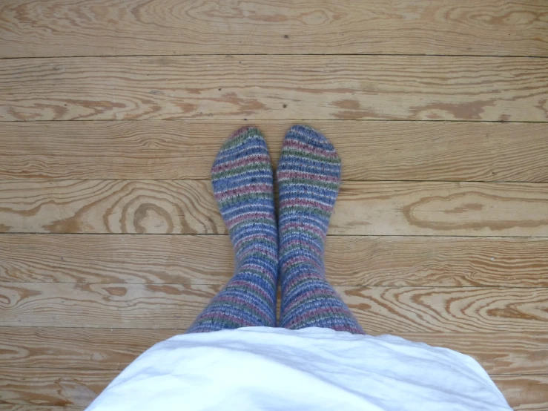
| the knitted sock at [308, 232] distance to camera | 681 mm |
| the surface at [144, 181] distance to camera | 682 mm |
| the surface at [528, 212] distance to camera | 678 mm |
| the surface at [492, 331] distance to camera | 688 mm |
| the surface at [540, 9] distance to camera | 663 mm |
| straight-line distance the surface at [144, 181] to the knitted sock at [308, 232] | 231 mm |
